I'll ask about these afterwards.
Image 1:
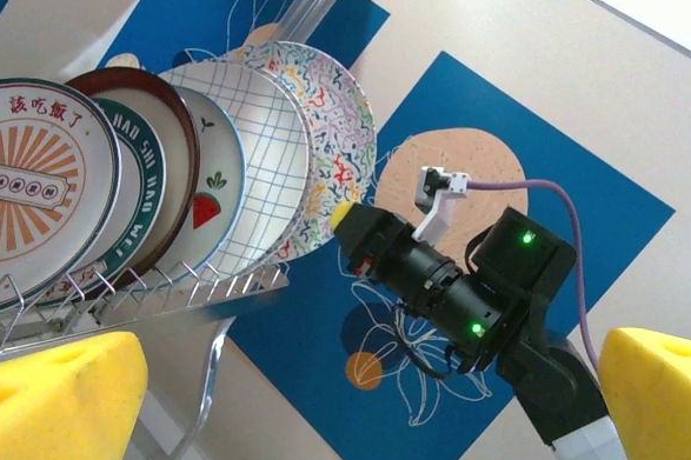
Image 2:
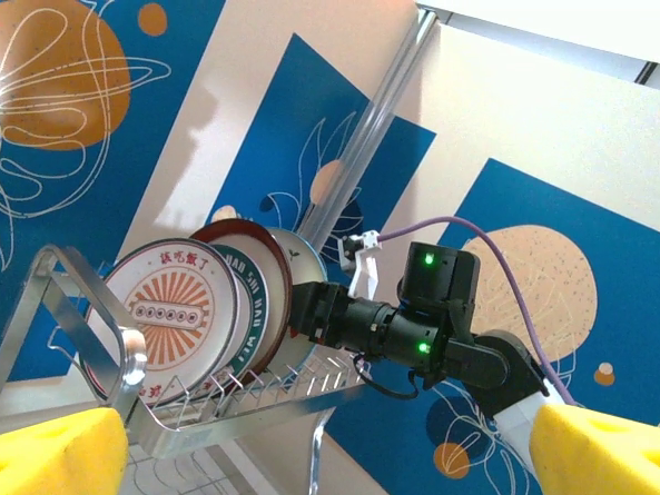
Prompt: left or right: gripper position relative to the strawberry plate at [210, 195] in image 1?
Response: Right.

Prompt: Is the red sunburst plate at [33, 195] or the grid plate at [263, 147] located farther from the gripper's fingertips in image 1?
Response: The grid plate.

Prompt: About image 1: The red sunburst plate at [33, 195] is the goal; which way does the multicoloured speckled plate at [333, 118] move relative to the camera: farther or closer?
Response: Closer.

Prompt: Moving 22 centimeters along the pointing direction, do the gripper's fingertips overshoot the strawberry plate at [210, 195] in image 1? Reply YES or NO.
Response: NO.

